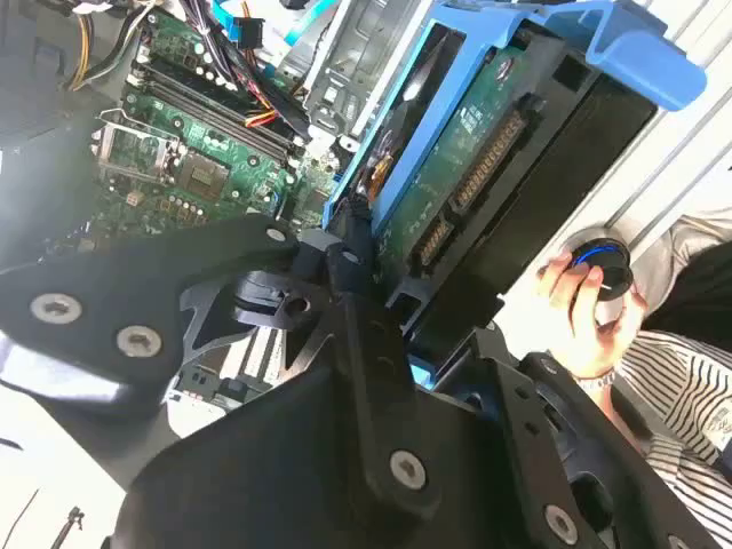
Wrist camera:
In this image, is the surface at x=294, y=291 over 30 cm away from the camera?
Answer: no
Checking: how far is the surface at x=238, y=284 from my camera right now? In centimeters, please.
Answer: I'd say 9.8 cm.
How far is the surface at x=622, y=161 from where the picture was taken? In centimeters, please.
Answer: I'd say 44.4 cm.
Depth order question: does the surface at x=241, y=295 come after the surface at x=102, y=182 going away from the camera?
Answer: no
Where along the depth axis is the surface at x=70, y=372, counting from the camera? In centimeters, please.
Answer: Roughly 5.9 cm from the viewpoint.
Find the depth of the surface at x=81, y=101. In centimeters, please.
Answer: I'd say 38.8 cm.
